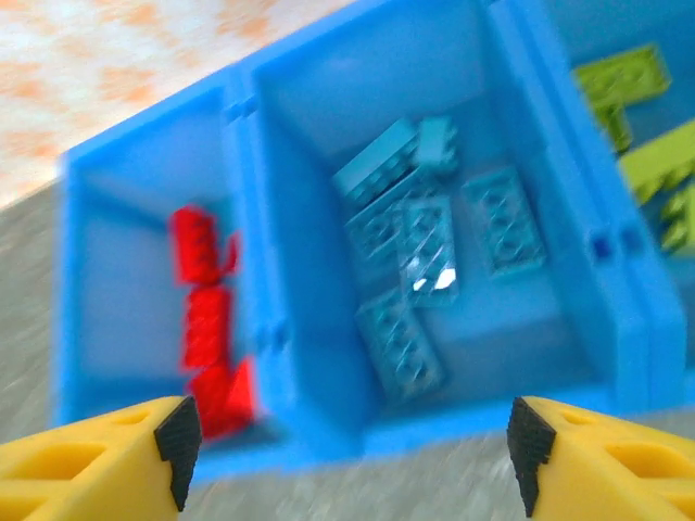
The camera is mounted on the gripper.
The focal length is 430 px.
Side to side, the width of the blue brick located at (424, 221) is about 1.3 in.
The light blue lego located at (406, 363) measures 1.5 in across.
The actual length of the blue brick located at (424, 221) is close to 2.6 in.
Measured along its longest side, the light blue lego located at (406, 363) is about 2.6 in.
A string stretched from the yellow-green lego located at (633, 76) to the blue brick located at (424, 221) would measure 6.3 in.
